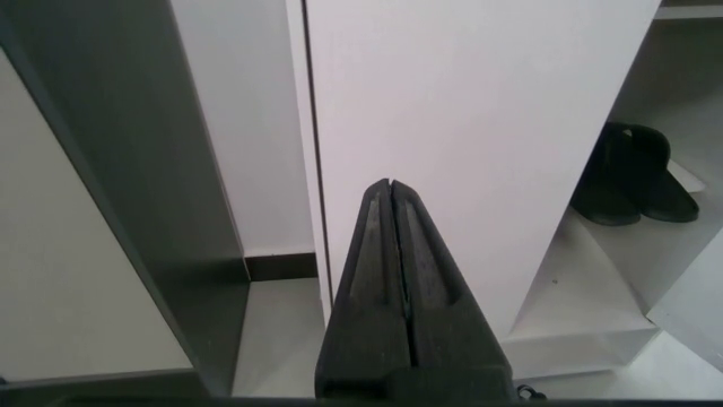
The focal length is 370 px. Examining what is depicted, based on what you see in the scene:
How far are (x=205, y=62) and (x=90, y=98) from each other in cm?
20.7

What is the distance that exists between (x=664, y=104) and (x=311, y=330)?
22.79 inches

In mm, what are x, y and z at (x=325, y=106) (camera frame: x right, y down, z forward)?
(-24, -65, 241)

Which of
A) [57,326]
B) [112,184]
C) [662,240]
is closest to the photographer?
[112,184]

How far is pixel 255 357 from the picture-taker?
0.566 meters

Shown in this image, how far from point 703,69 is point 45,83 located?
59.3cm

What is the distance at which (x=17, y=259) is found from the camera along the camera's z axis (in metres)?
0.298

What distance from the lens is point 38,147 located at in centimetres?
24.0

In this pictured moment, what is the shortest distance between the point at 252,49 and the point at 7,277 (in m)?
0.328

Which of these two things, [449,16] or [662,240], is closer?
[449,16]

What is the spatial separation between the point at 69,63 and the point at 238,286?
0.425 meters

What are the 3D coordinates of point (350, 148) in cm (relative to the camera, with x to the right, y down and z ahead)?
(-0.9, -4.1, 26.2)

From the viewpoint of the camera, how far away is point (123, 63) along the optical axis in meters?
0.304

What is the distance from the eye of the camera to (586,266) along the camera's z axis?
53.8cm

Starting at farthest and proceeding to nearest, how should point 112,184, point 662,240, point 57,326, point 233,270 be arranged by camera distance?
1. point 233,270
2. point 662,240
3. point 57,326
4. point 112,184

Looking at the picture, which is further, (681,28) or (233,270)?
(233,270)

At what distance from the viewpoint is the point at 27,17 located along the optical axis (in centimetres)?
21.0

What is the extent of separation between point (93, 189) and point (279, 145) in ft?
0.904

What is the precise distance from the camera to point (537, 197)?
0.309 metres

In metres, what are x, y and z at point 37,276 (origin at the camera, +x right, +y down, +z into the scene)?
(-0.280, 0.060, 0.311)

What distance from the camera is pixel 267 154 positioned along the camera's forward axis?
1.727 ft

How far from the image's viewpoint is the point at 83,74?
0.254 metres

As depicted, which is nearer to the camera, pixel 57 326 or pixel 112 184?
pixel 112 184
